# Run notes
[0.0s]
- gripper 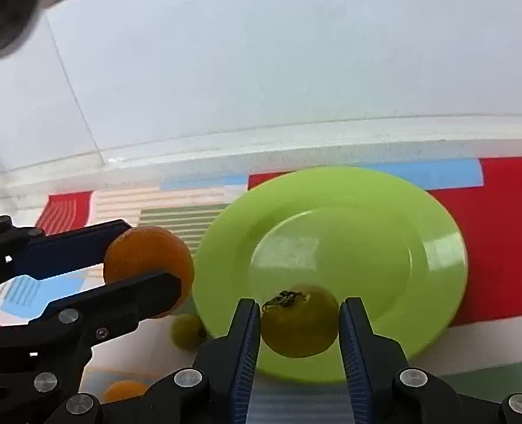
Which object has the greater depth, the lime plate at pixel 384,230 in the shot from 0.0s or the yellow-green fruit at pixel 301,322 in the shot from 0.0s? the lime plate
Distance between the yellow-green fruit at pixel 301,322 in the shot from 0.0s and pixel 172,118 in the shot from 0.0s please 0.311 m
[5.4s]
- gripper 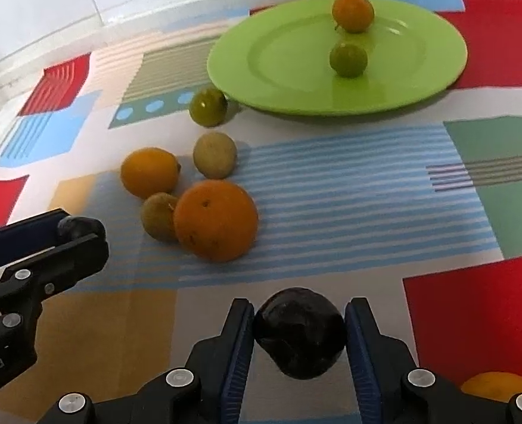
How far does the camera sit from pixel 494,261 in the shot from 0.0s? 0.257 m
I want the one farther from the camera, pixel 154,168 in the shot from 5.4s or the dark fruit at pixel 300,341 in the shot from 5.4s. pixel 154,168 in the shot from 5.4s
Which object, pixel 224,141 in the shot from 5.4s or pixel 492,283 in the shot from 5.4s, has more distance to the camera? pixel 224,141 in the shot from 5.4s
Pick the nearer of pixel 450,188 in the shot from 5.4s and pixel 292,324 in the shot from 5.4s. pixel 292,324 in the shot from 5.4s
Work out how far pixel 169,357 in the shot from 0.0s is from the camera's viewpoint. 0.261 m
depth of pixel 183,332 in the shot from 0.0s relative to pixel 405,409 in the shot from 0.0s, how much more 0.187 m
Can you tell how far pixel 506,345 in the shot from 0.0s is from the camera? 0.203 m
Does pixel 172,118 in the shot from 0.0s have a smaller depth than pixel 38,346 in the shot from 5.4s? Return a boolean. false
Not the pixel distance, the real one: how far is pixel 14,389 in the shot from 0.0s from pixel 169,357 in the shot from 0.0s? 0.200 m
